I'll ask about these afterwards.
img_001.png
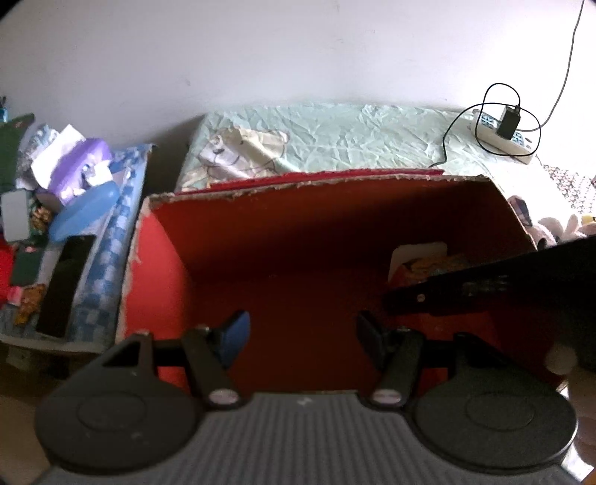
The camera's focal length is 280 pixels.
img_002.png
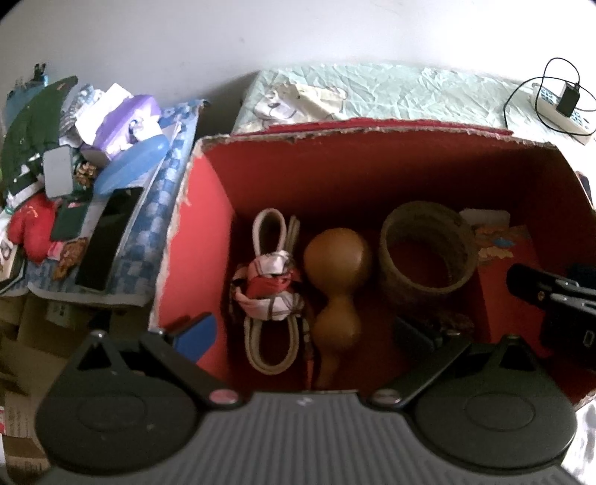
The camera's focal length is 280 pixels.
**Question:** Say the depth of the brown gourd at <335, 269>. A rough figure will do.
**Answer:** Approx. 20 cm.

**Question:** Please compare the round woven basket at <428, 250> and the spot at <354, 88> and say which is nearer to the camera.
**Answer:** The round woven basket at <428, 250>.

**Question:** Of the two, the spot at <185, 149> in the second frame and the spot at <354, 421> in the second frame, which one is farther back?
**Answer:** The spot at <185, 149> in the second frame.

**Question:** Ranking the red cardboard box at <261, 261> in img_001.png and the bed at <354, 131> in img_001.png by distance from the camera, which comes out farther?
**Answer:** The bed.

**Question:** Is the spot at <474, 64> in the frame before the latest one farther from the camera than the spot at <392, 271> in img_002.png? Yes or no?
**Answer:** Yes.

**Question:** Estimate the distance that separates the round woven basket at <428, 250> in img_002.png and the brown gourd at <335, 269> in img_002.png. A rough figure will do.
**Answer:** Approx. 10 cm.

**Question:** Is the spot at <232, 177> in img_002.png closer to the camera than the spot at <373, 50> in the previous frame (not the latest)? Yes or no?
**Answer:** Yes.

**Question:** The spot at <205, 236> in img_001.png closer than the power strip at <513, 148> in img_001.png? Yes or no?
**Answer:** Yes.

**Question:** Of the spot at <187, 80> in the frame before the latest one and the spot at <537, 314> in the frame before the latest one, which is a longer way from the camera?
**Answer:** The spot at <187, 80> in the frame before the latest one.

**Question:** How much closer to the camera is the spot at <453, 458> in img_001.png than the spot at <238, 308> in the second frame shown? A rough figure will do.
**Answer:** 17 cm.

